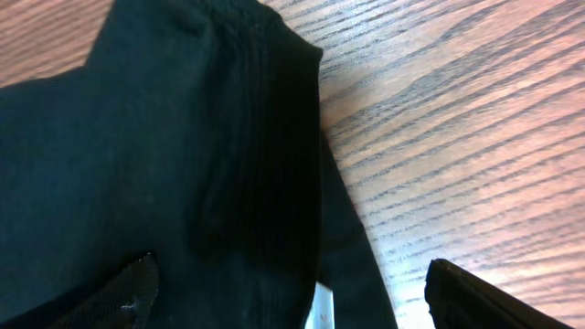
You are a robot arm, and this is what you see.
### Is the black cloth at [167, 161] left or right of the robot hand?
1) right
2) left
2

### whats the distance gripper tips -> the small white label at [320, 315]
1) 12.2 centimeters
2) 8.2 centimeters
2

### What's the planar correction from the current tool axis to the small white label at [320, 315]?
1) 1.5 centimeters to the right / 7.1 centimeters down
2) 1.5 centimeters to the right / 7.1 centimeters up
1

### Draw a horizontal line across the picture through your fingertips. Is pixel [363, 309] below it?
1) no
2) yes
2

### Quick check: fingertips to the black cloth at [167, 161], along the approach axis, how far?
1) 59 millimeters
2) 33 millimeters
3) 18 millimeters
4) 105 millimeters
1

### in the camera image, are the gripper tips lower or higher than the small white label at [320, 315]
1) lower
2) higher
2

